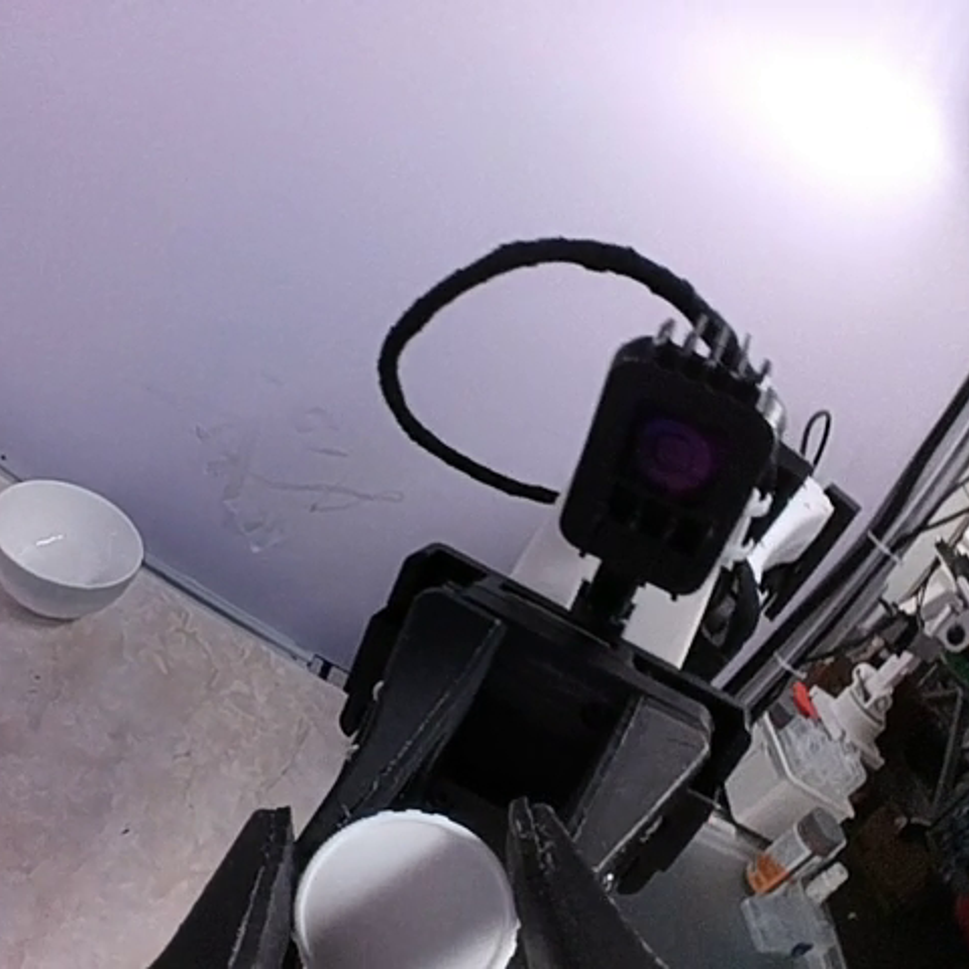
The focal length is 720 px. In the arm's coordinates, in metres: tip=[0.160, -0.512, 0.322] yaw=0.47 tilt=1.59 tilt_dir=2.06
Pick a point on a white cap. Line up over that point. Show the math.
White cap: at (404, 893)
Spot straight below the gripper: (401, 838)
Offset right in the picture ≈ -0.001 m
Offset up in the picture ≈ -0.012 m
Picture right, in the arm's axes = (cos(yaw), sin(yaw)) = (cos(0.47), sin(0.47)) = (0.892, 0.453)
Picture up, in the arm's axes = (-sin(yaw), cos(yaw)) = (-0.453, 0.892)
Move = offset right × picture right + offset up × picture up = -0.001 × (0.892, 0.453) + (-0.012) × (-0.453, 0.892) = (0.005, -0.011) m
Target = tip + move = (0.160, -0.512) + (0.005, -0.011) = (0.165, -0.523) m
Distance to move = √(0.005² + (-0.011)²) = 0.012 m
Lined up to begin with (within 0.02 m)? 0.012 < 0.02, so yes
